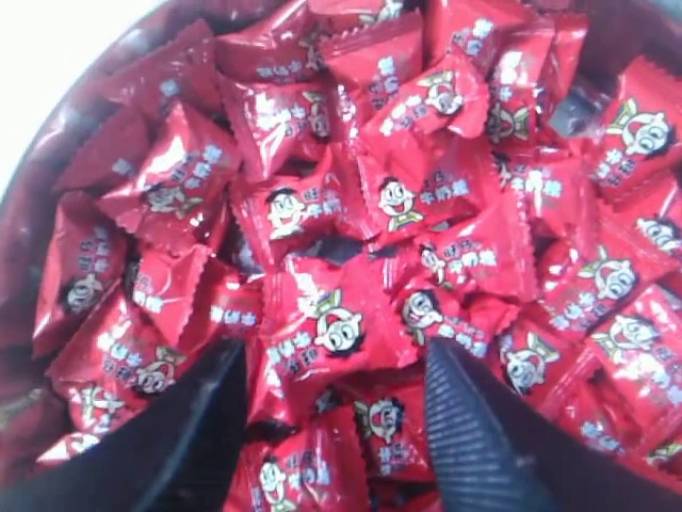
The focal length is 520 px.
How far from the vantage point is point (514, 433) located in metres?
0.08

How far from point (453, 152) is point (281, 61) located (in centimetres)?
5.6

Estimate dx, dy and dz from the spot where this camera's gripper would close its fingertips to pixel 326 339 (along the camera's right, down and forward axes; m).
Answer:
(-0.003, -0.004, 0.021)

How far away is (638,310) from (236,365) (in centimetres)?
10.9

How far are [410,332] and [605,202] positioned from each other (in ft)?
0.21

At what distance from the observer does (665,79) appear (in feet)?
0.45

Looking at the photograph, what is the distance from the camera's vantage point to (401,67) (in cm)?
14.3

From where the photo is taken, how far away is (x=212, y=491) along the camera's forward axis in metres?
0.09

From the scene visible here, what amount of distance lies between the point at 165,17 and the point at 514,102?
9.6 cm

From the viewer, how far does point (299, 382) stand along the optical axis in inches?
5.57

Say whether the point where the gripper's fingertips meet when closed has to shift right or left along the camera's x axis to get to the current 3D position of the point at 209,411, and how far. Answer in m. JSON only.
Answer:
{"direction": "left", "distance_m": 0.021}

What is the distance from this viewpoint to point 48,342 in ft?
0.48

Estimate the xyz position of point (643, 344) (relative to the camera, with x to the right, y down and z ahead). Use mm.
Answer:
(79, 28, 138)

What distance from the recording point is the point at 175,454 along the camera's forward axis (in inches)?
2.82

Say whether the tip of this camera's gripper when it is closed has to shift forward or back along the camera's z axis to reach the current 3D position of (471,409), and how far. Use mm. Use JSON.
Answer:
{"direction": "back", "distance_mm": 33}

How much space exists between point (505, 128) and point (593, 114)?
0.085 ft

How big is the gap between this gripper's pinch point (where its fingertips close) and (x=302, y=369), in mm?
23

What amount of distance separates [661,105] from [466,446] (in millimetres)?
105

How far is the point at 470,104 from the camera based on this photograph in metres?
0.14

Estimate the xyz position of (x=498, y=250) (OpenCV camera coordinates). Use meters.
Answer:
(0.043, 0.004, 0.144)

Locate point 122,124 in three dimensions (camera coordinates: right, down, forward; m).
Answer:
(-0.058, -0.029, 0.140)

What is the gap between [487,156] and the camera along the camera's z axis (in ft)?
0.47
